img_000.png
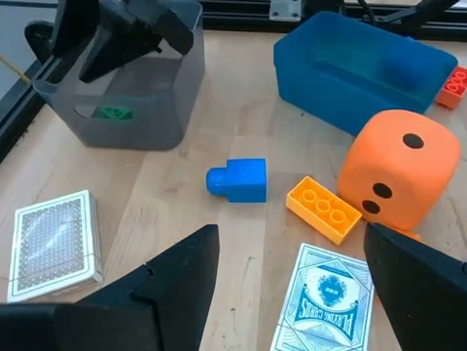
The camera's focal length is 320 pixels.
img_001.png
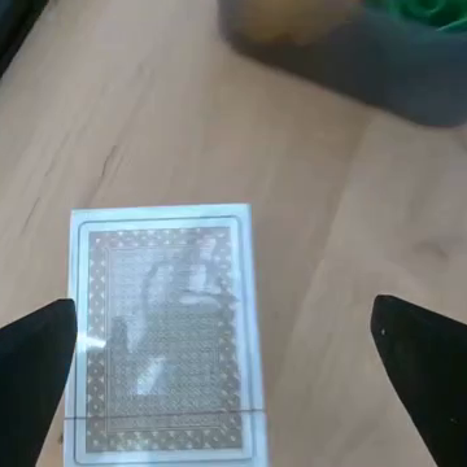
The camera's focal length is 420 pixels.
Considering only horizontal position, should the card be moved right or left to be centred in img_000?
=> Left
